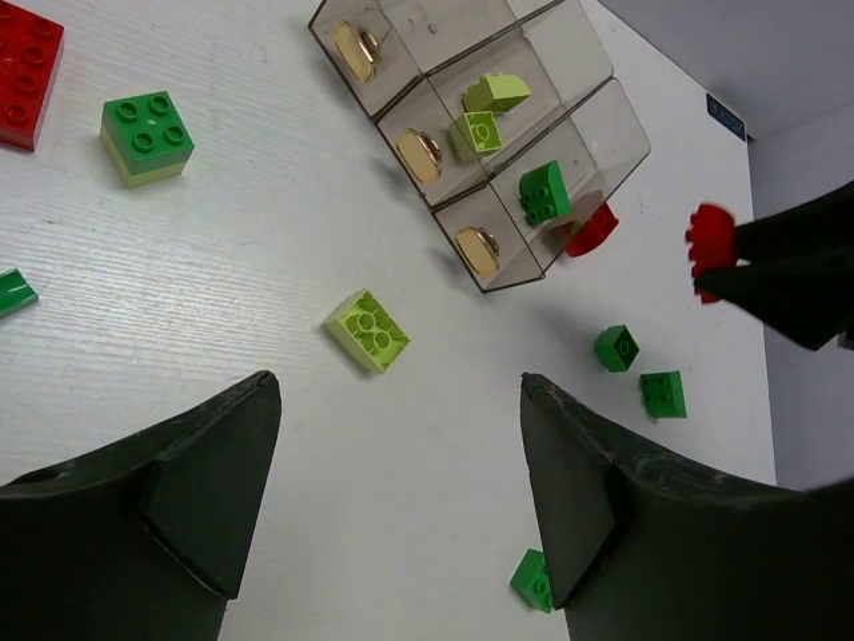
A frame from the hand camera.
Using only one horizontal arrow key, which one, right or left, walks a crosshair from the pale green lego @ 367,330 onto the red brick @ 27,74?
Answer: Left.
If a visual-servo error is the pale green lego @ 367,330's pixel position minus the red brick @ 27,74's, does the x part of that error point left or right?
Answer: Right.
